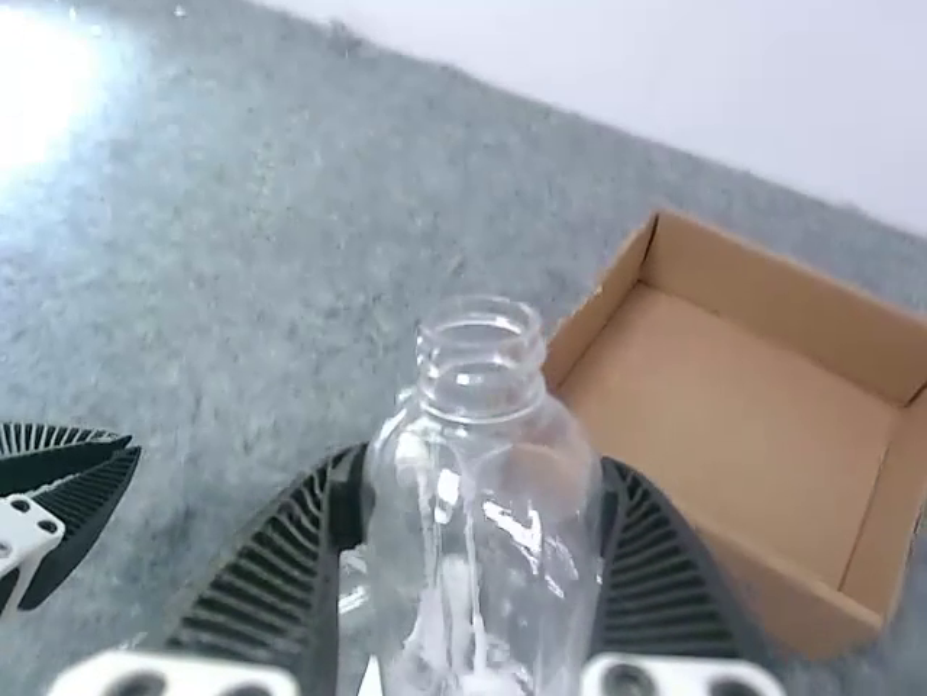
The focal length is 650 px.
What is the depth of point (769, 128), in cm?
43.3
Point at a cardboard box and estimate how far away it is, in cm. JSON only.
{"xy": [758, 384], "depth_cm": 34.7}
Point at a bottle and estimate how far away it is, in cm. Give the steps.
Pixel: (465, 558)
Endpoints: (367, 496), (600, 496)
Apparent size = 600 - 367 = 233 px
Actual size ~ 4.2 cm
Depth = focal length * actual size / apparent size = 650 * 4.2 / 233 = 11.7 cm
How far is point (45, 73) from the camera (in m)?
0.508
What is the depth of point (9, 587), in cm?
17.5
